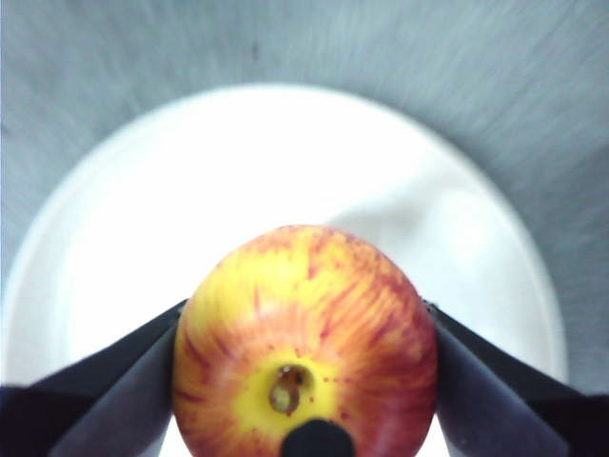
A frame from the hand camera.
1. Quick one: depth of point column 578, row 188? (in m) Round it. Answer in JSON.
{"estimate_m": 0.17}
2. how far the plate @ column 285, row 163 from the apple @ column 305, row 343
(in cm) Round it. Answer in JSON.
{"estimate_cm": 10}
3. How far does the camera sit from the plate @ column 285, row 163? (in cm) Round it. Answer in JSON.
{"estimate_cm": 17}
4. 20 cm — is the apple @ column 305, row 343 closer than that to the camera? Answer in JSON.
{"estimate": true}
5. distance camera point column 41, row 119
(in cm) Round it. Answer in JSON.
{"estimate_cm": 19}
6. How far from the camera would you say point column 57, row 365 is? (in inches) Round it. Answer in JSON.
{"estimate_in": 7}
